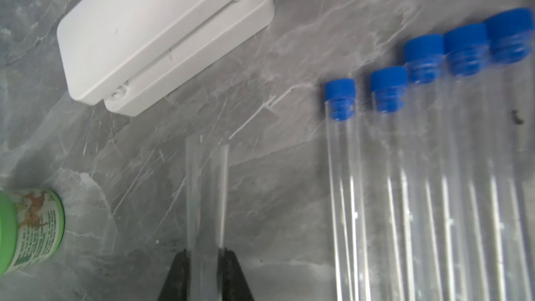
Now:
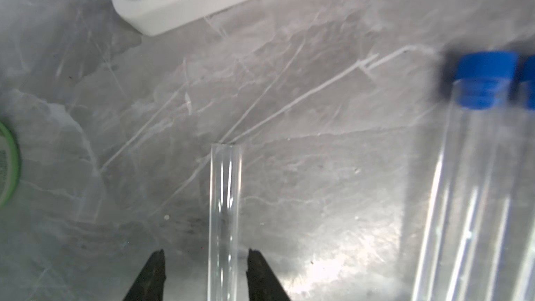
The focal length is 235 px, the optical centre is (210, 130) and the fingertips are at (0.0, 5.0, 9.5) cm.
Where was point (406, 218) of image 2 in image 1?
[322, 212]
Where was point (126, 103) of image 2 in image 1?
[124, 163]
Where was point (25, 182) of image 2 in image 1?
[68, 231]
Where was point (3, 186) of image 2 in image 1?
[54, 235]
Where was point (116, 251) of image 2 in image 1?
[127, 274]
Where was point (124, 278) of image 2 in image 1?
[134, 295]
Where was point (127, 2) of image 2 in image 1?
[112, 102]
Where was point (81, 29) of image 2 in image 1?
[95, 120]
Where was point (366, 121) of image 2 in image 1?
[277, 143]
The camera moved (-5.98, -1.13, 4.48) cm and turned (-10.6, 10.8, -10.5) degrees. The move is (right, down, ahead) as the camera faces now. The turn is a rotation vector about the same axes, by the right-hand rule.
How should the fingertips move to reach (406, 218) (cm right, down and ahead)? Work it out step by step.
In image 1: (322, 212)
Lens distortion: small
Without the rotation = (322, 212) rotated by (10.6, -10.8, 10.5) degrees = (257, 175)
Disparity in x = 257 - 406 = -149 px
Pixels from centre = 257 - 210 = 47 px
Depth = (focal length * move right - pixels from centre * move ahead) / disparity = (235 * (-5.98) - 47 * 4.48) / (-149) = (-1405.3 - 210.56) / (-149) = -1615.86 / (-149) = 10.8 cm
Right of the camera: about 9.1 cm
Down from the camera: about 3.9 cm
Offset = (right, down, depth) - fingertips = (9.1, 3.9, 10.8) - (0.0, 5.0, 9.5) = (9.1, -1.1, 1.3) cm
Would closing now pinch that exact spot? no
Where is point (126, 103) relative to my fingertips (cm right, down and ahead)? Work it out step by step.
In image 1: (124, 163)
Lens distortion: small
Without the rotation = (124, 163) rotated by (10.6, -10.8, 10.5) degrees = (69, 98)
Disparity in x = 69 - 126 = -57 px
Pixels from centre = 69 - 210 = -141 px
Depth = (focal length * move right - pixels from centre * move ahead) / disparity = (235 * (-5.98) - (-141) * 4.48) / (-57) = (-1405.3 - (-631.68)) / (-57) = -773.62 / (-57) = 13.6 cm
Right of the camera: about -4.9 cm
Down from the camera: about -1.4 cm
Offset = (right, down, depth) - fingertips = (-4.9, -1.4, 13.6) - (0.0, 5.0, 9.5) = (-4.9, -6.4, 4.1) cm
Would closing now pinch that exact spot? no
